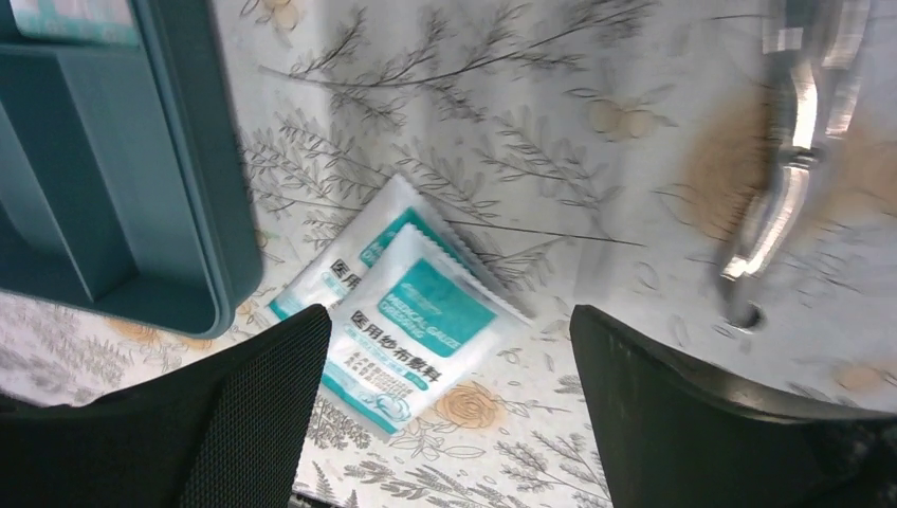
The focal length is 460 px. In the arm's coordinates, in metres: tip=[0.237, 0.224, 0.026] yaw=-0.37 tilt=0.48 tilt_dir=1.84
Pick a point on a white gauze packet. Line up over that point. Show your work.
White gauze packet: at (421, 322)
Spot straight below the gripper: (464, 289)
Offset right in the picture ≈ -0.017 m
Offset up in the picture ≈ -0.017 m
Picture right, in the arm's axes = (cos(yaw), sin(yaw)) = (cos(-0.37), sin(-0.37)) = (0.932, -0.362)
Picture up, in the arm's axes = (-sin(yaw), cos(yaw)) = (0.362, 0.932)
Move = offset right × picture right + offset up × picture up = -0.017 × (0.932, -0.362) + (-0.017) × (0.362, 0.932) = (-0.022, -0.010) m
Goal = tip + move = (0.237, 0.224) + (-0.022, -0.010) = (0.215, 0.214) m
Length of the move = √((-0.022)² + (-0.010)²) = 0.024 m
Already lined up (within 0.02 m)? 0.024 ≥ 0.02, so no
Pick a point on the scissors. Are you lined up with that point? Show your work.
Scissors: at (813, 29)
Spot straight below the gripper: (464, 289)
Offset right in the picture ≈ 0.083 m
Offset up in the picture ≈ 0.084 m
Picture right, in the arm's axes = (cos(yaw), sin(yaw)) = (cos(-0.37), sin(-0.37)) = (0.932, -0.362)
Picture up, in the arm's axes = (-sin(yaw), cos(yaw)) = (0.362, 0.932)
Move = offset right × picture right + offset up × picture up = 0.083 × (0.932, -0.362) + 0.084 × (0.362, 0.932) = (0.108, 0.048) m
Goal = tip + move = (0.237, 0.224) + (0.108, 0.048) = (0.345, 0.272) m
Length of the move = √(0.108² + 0.048²) = 0.118 m
Lined up (within 0.02 m)? 0.118 ≥ 0.02, so no
